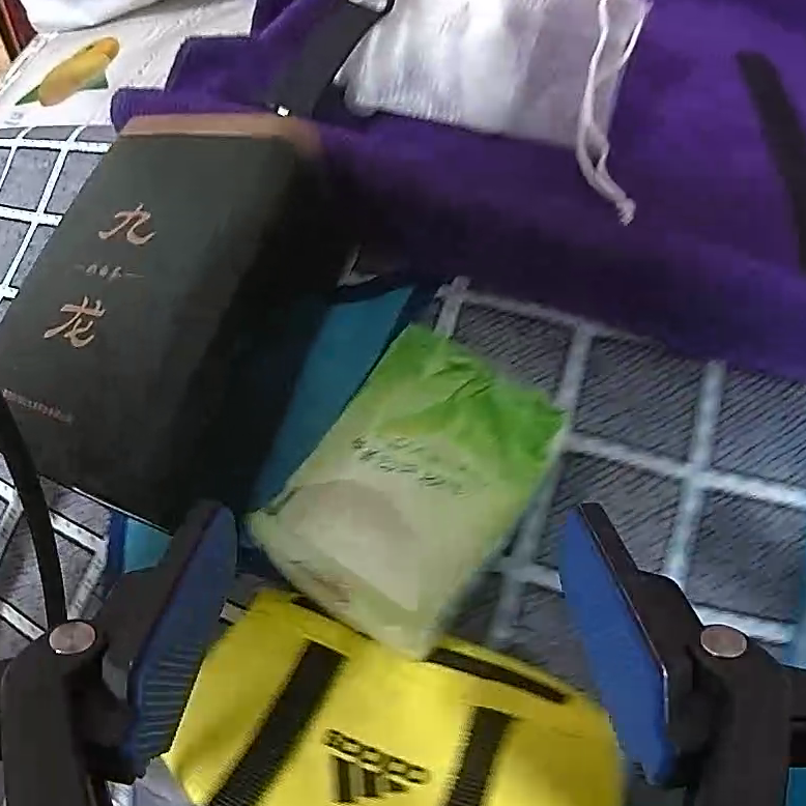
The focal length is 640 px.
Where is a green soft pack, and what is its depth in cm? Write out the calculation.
Pixel: (410, 486)
Opposite edges: (331, 428), (502, 550)
Apparent size = sqrt((502 - 331)**2 + (550 - 428)**2) = 210 px
Real size ~ 5.2 cm
Distance = focal length * real size / apparent size = 640 * 5.2 / 210 = 15.8 cm
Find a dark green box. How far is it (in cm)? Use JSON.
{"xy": [166, 298], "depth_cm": 15.3}
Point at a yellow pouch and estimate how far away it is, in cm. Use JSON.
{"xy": [400, 776], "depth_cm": 12.4}
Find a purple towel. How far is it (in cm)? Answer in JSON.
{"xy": [674, 185], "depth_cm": 20.7}
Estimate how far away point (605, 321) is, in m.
0.190
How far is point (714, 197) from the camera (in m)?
0.202
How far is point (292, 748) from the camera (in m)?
0.129
